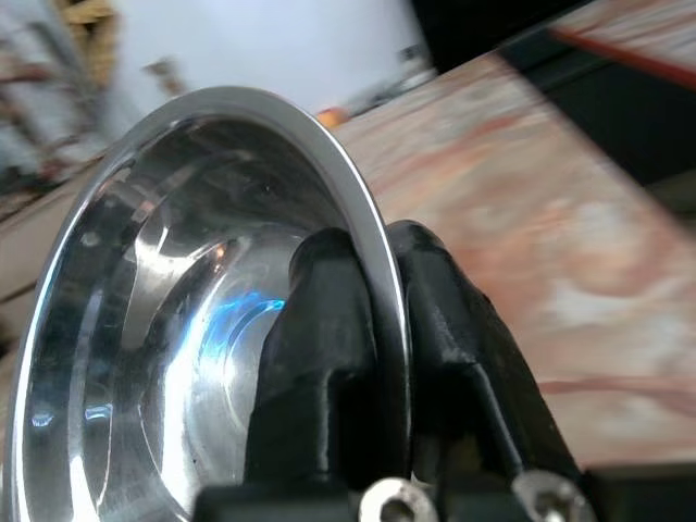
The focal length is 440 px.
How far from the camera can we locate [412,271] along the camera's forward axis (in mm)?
67

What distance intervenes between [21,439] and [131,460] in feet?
0.104

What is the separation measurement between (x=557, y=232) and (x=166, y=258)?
253mm

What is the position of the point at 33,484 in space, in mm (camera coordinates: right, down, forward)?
(-92, 66, 126)

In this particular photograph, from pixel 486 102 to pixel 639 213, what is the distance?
1.147 feet

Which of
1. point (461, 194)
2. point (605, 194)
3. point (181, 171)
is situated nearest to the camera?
point (181, 171)

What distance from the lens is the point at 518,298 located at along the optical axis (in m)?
0.265

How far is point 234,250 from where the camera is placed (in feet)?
0.473

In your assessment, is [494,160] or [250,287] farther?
[494,160]

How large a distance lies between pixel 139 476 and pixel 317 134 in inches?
4.75

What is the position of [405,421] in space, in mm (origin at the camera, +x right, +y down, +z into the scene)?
(8, 24, 63)

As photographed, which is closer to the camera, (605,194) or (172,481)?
(172,481)

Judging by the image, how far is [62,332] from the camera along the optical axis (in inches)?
5.56

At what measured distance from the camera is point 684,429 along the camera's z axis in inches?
6.56

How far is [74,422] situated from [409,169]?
0.430 meters

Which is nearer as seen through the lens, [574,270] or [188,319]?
[188,319]

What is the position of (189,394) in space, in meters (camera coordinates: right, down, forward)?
(-0.052, 0.045, 0.142)

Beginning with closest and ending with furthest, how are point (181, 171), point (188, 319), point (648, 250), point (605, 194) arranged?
point (181, 171) < point (188, 319) < point (648, 250) < point (605, 194)

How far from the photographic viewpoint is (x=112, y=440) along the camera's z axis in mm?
139

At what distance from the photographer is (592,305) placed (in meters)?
0.236

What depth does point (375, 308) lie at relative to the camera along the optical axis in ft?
0.215

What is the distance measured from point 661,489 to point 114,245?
0.487ft

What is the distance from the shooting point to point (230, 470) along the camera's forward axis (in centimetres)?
13.0
